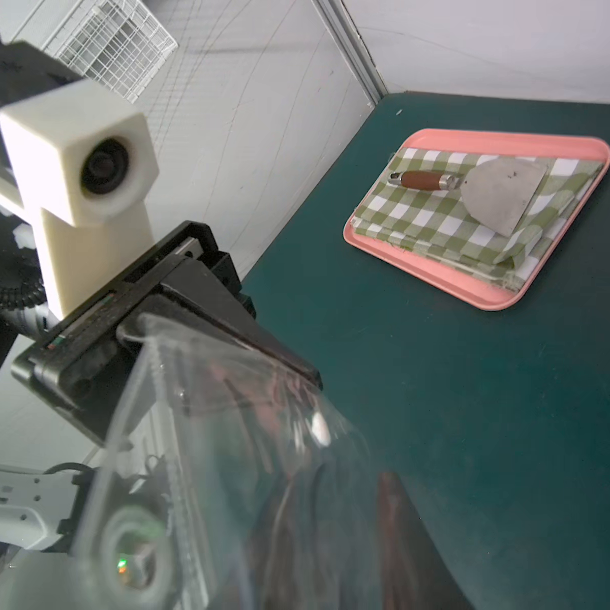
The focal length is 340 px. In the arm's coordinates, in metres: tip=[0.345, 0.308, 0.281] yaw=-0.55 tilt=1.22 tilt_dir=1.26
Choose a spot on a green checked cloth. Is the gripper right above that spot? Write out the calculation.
Green checked cloth: at (423, 221)
Spot straight below the gripper: (514, 564)
Error right in the image ≈ -0.002 m
Error up in the image ≈ 0.369 m
Image right, in the arm's axes = (cos(yaw), sin(yaw)) = (cos(-0.55), sin(-0.55)) = (0.853, -0.523)
Image up, in the arm's axes = (-sin(yaw), cos(yaw)) = (0.523, 0.853)
Move = error right * image right + error up * image up = -0.002 * (0.853, -0.523) + 0.369 * (0.523, 0.853) = (0.191, 0.316) m
Goal = tip + move = (0.345, 0.308) + (0.191, 0.316) = (0.536, 0.624) m
Length of the move = sqrt(0.191^2 + 0.316^2) = 0.369 m
Lined up (within 0.02 m)? 0.369 >= 0.02, so no
